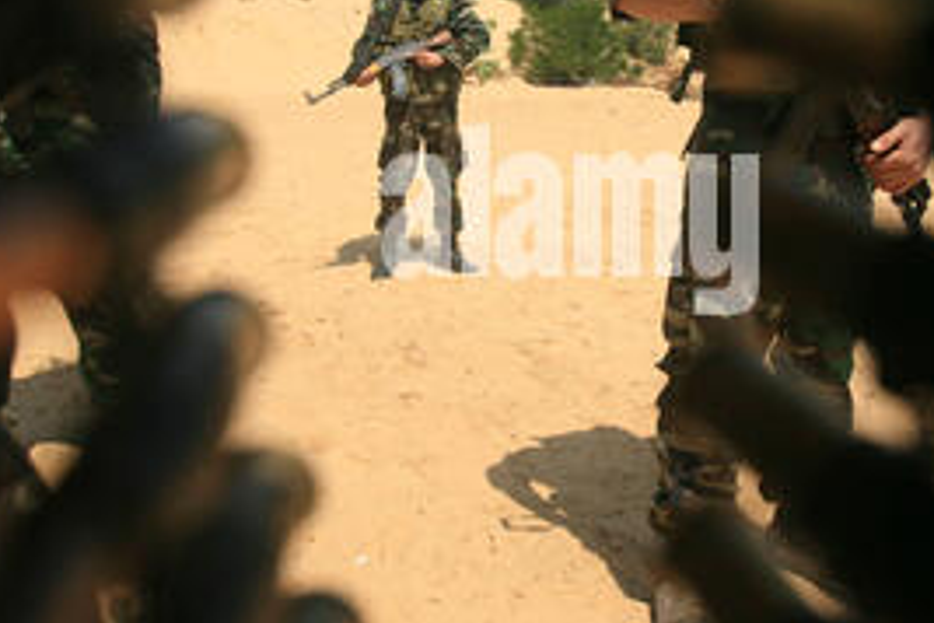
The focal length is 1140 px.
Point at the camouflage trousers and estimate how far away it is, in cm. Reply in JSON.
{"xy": [767, 316], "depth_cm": 195.7}
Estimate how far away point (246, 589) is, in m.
0.619
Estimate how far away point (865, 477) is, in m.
0.632
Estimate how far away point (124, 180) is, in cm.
59.8
